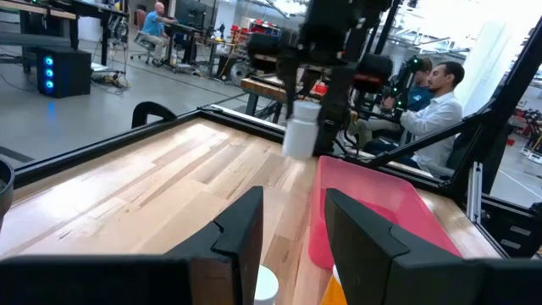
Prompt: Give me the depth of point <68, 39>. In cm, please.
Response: 336.5

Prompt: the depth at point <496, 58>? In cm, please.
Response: 352.7

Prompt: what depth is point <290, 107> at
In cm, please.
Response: 35.1

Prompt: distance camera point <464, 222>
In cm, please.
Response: 59.5

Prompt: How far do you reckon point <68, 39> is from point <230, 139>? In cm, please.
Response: 386.8

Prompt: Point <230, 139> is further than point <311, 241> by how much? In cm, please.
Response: 34.0

